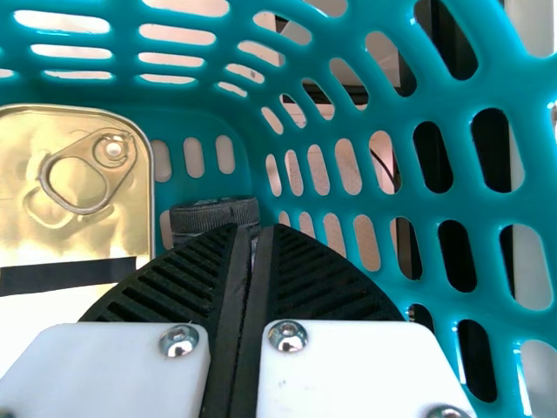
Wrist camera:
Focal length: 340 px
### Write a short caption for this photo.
A gripper reaching into a teal plastic basket beside a gold tin.

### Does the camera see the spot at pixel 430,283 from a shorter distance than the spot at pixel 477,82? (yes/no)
no

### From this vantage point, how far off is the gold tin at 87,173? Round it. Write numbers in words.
eleven centimetres

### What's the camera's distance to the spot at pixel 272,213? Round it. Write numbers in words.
eighteen centimetres

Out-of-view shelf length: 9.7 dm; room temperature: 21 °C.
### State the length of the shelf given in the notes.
9.7 dm

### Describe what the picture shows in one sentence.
A gripper with black ribbed fingers and white plates reaches into a teal slotted plastic basket that holds a gold tin with a ring pull and a dark grey or black object.

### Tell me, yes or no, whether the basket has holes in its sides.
Yes, it does.

